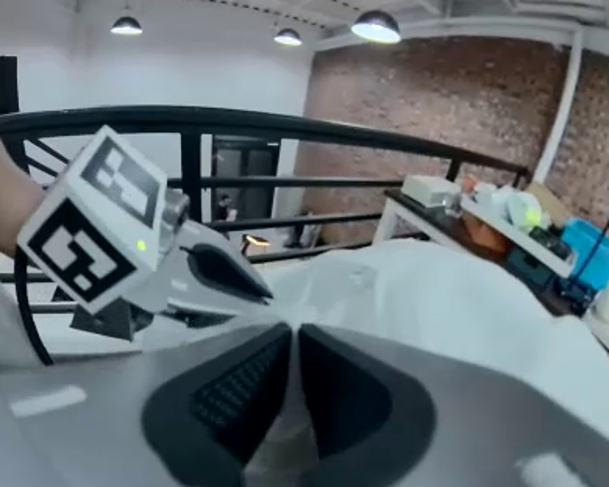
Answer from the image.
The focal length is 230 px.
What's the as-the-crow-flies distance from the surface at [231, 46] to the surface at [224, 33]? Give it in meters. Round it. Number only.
0.3
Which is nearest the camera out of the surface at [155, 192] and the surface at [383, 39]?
surface at [155, 192]
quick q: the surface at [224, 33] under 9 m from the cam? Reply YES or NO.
YES.
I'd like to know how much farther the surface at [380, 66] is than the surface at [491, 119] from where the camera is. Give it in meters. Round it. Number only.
1.2
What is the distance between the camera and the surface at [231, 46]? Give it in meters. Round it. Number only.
4.0
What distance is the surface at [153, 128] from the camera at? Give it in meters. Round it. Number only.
0.5
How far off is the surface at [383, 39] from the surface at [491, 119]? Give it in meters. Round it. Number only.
1.5
